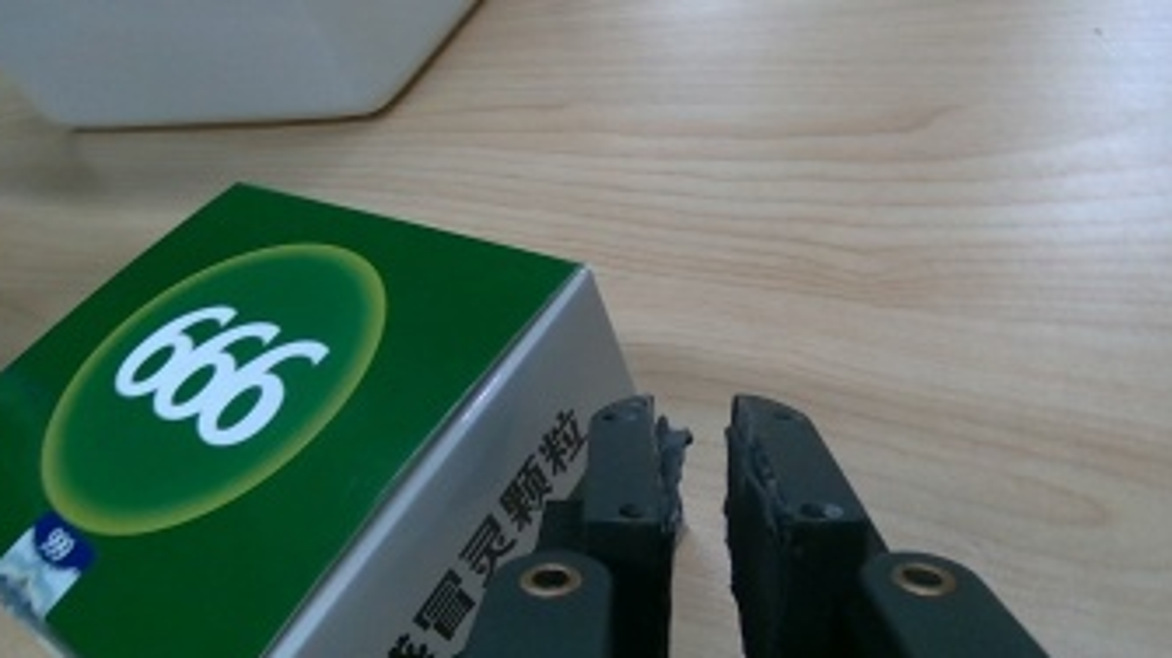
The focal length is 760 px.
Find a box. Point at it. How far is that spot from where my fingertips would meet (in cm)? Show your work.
Where the fingertips would meet: pixel (692, 463), depth ≈ 11.2 cm
Box: pixel (239, 484), depth ≈ 11.9 cm
Forward = object depth - fingertip depth = 11.9 - 11.2 = 0.7 cm
Right of the fingertips ≈ -7.0 cm
Down from the fingertips ≈ 0.4 cm
Total distance = √(forward² + right² + down²) = √(0.7² + (-7.0)² + 0.4²) = 7.0 cm
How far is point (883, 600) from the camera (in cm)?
6.7
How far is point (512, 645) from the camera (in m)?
0.06
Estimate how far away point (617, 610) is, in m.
0.08
